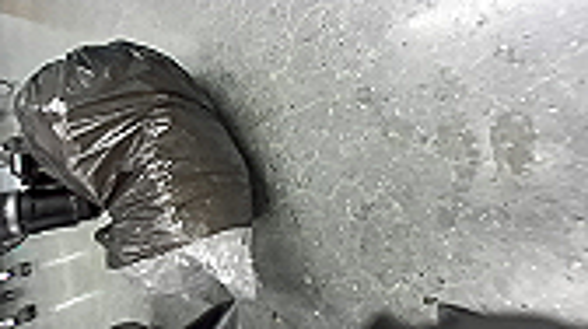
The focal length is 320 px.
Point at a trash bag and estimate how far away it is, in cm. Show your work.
Location: (127, 138)
Endpoints: (79, 51), (185, 244)
Size in the image = sqrt((185 - 79)**2 + (244 - 51)**2) = 220 px
Real size ~ 21.1 cm
Depth = focal length * real size / size in the image = 320 * 21.1 / 220 = 30.7 cm
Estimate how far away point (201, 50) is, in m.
0.485
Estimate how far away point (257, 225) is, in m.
0.420
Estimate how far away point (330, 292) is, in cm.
34.8
